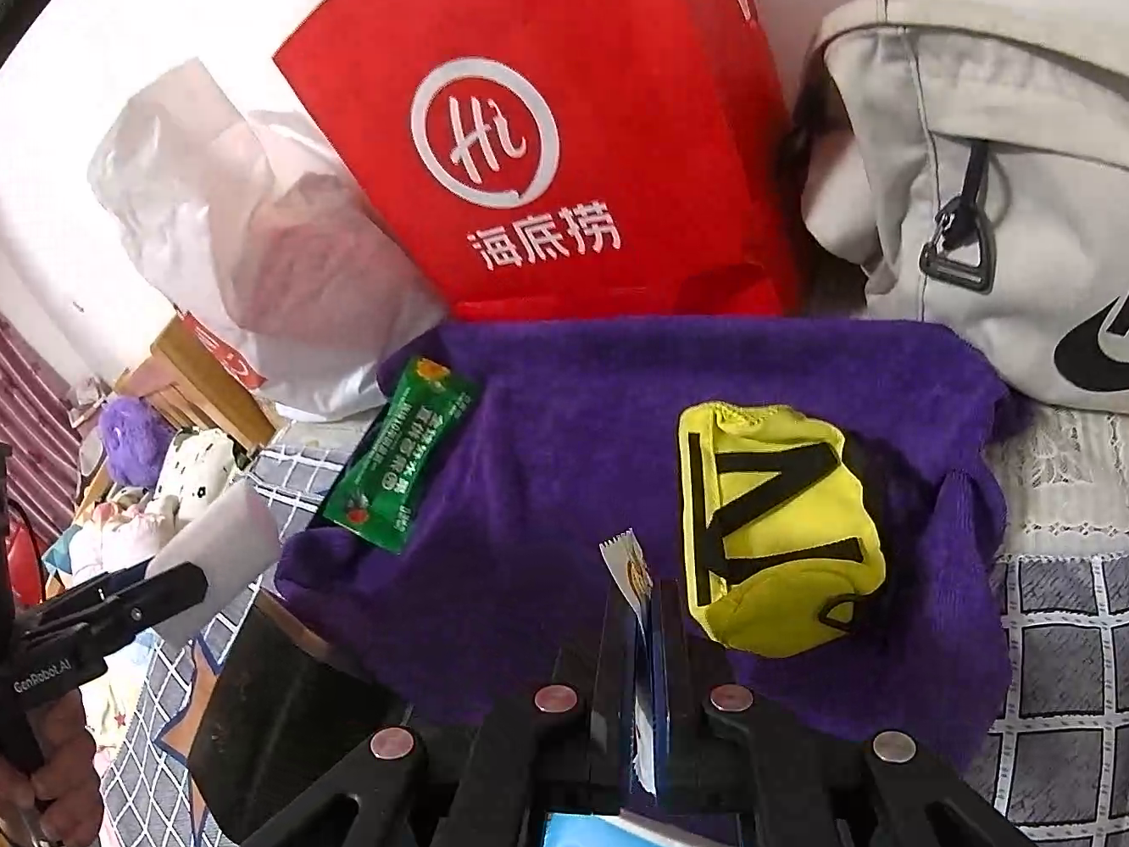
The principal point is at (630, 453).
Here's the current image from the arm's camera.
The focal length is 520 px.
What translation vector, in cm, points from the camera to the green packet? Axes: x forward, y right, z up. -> [28.4, -16.1, -2.2]
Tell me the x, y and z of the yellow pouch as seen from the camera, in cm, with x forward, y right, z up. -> [18.9, 4.6, -3.4]
